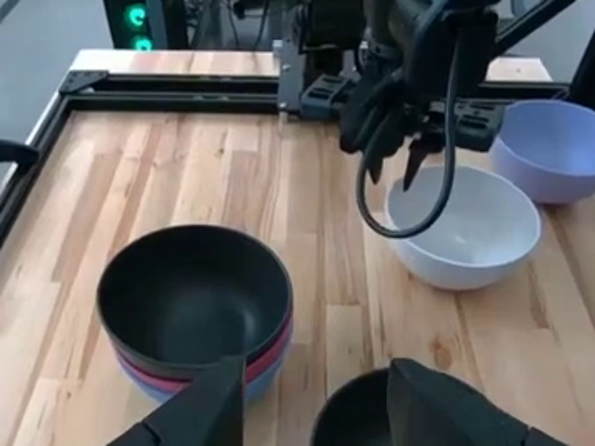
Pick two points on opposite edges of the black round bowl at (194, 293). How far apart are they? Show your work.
Real size ≈ 15.3 cm
Edge pixels: (103, 323), (287, 274)
Size in pixels = √((287 − 103)² + (323 − 274)²) = 190 px
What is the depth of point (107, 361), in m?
0.510
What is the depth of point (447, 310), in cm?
55.2
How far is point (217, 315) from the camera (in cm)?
49.2
